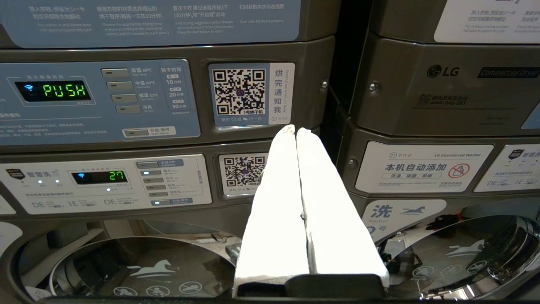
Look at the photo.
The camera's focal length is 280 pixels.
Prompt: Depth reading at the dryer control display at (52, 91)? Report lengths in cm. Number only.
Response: 31.0

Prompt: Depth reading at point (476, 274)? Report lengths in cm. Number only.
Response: 73.9

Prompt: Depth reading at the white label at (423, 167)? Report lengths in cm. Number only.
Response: 44.1

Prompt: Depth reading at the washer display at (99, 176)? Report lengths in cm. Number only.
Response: 39.6

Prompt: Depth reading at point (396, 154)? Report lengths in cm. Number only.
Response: 42.2

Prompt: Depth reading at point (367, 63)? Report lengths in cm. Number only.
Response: 36.1

